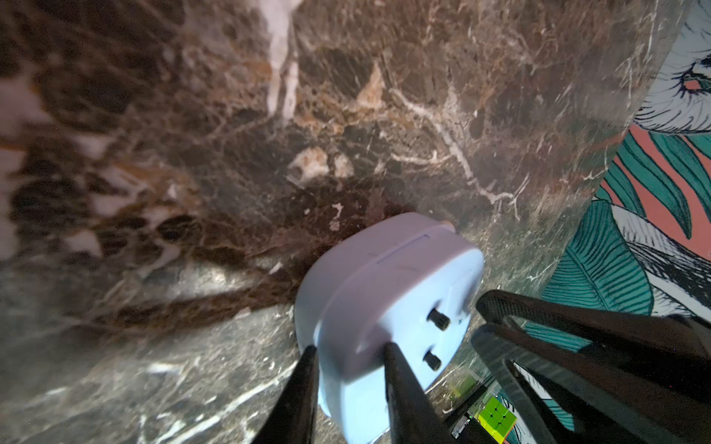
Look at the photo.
Q1. Give an estimate of the distance between the spot at pixel (125,249) and the spot at pixel (585,389). (Unit: cm) Format: JSON
A1. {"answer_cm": 16.1}

Q2. What margin of depth does the spot at pixel (258,240) have over the spot at pixel (125,249)? (Unit: cm) Format: JSON
A2. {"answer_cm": 2.2}

Q3. Depth to the spot at pixel (57,266), please. (Unit: cm) Format: JSON
A3. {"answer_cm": 6.0}

Q4. need distance the spot at pixel (147,120) to the spot at pixel (57,266)
(Unit: cm) Format: JSON
A4. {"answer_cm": 4.0}

